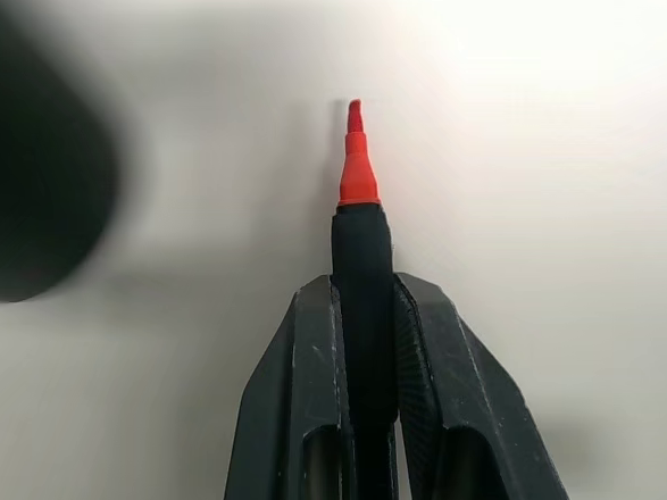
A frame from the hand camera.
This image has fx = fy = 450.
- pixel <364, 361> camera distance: 8.8 centimeters
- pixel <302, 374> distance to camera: 6.6 centimeters
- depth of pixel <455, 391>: 6.4 centimeters
